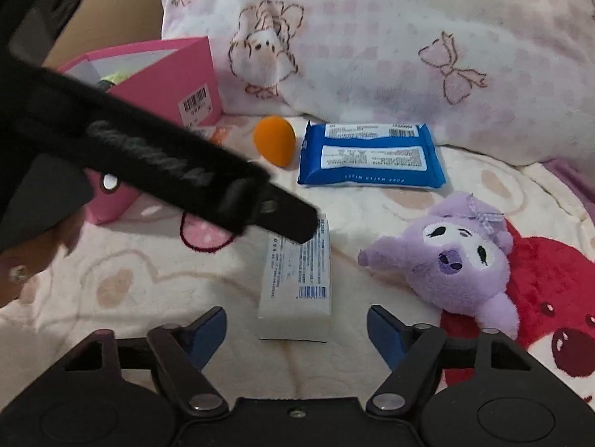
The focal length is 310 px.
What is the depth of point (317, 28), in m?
0.288
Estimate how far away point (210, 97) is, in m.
0.325
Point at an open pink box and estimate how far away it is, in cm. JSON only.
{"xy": [160, 74], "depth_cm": 24.5}
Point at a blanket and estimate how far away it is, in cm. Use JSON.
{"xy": [131, 285], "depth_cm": 20.9}
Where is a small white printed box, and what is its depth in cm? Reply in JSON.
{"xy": [298, 282], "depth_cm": 18.4}
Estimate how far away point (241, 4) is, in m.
0.296
